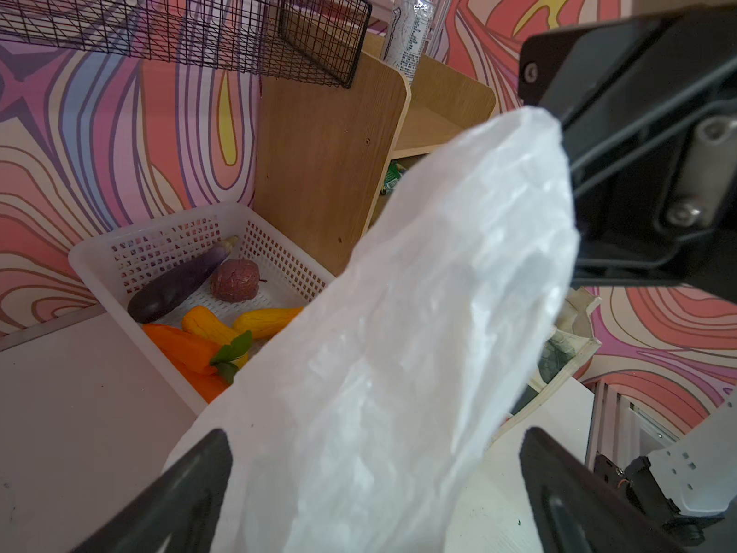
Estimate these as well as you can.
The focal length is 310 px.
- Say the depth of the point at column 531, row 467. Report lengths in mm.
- 89 millimetres
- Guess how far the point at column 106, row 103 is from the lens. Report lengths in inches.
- 15.2 inches
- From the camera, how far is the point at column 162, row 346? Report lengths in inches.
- 17.0 inches
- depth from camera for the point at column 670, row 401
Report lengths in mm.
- 644 millimetres
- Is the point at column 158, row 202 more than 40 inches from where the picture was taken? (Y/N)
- N
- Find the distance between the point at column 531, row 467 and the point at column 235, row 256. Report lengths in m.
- 0.616 metres
